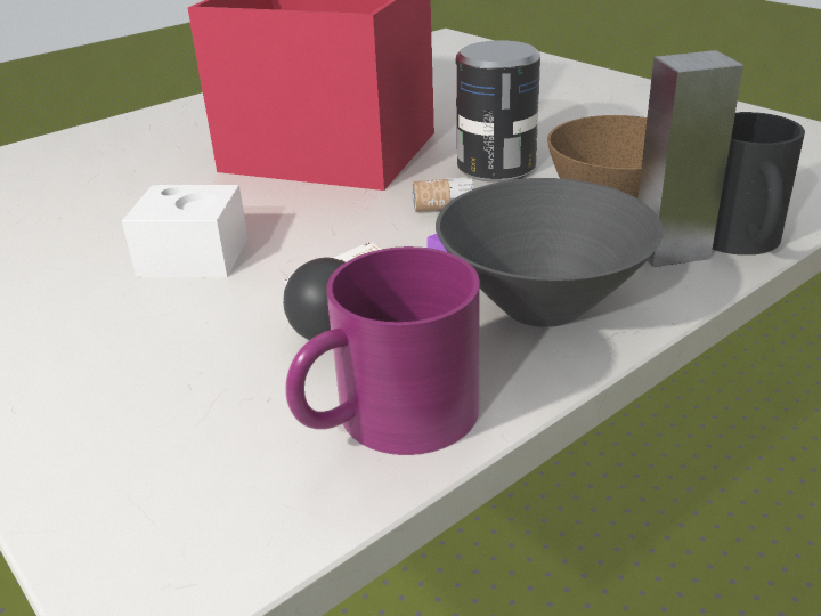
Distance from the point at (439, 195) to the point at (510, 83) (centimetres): 11.4 centimetres
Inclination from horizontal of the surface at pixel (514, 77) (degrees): 90 deg
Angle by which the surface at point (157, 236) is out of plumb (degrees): 0 deg
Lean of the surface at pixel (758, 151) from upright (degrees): 1 deg
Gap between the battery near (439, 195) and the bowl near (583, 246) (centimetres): 9.4 centimetres
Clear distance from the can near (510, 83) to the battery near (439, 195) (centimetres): 3.7 centimetres
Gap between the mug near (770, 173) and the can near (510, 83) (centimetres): 16.1 centimetres
